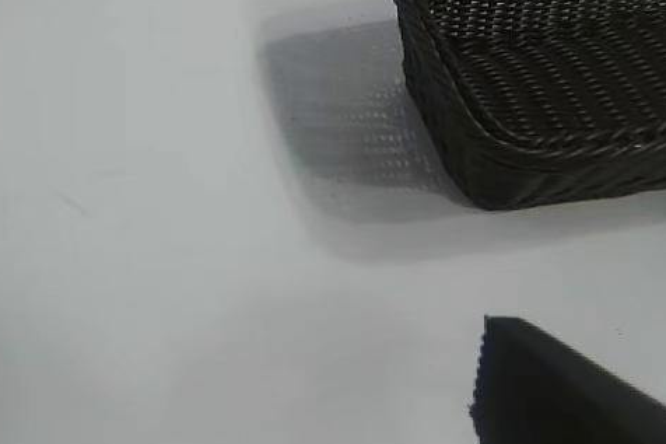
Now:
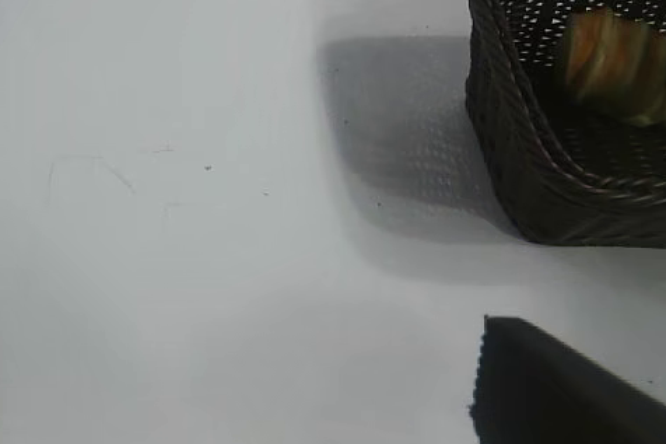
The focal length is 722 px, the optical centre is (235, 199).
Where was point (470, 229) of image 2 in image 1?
[424, 205]
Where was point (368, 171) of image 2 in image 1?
[319, 164]
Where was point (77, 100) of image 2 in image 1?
[27, 136]
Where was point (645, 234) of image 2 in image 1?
[591, 186]
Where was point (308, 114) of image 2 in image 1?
[255, 117]
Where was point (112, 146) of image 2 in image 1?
[67, 177]
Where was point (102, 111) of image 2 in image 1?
[53, 144]
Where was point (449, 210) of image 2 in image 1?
[402, 191]
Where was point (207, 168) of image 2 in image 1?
[163, 185]
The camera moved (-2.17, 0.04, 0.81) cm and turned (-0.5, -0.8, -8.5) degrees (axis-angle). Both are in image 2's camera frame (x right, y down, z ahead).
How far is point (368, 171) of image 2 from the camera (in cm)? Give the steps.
In image 1: (319, 164)
Lens distortion: small
With the camera's turn undone = (319, 164) rotated by (0.5, 0.8, 8.5) degrees = (334, 171)
Parallax in x = 334 - 368 = -34 px
Pixels from centre = 334 - 235 = 99 px
Depth = (focal length × move right - pixels from centre × move ahead) / parallax = (722 × (-2.17) - 99 × 0.81) / (-34) = (-1566.74 - 80.19) / (-34) = -1646.93 / (-34) = 48.4 cm
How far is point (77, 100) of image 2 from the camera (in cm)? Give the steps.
In image 1: (27, 136)
Lens distortion: small
With the camera's turn undone = (27, 136) rotated by (0.5, 0.8, 8.5) degrees = (50, 101)
Parallax in x = 50 - 77 = -27 px
Pixels from centre = 50 - 235 = -185 px
Depth = (focal length × move right - pixels from centre × move ahead) / parallax = (722 × (-2.17) - (-185) × 0.81) / (-27) = (-1566.74 - (-149.85)) / (-27) = -1416.89 / (-27) = 52.5 cm
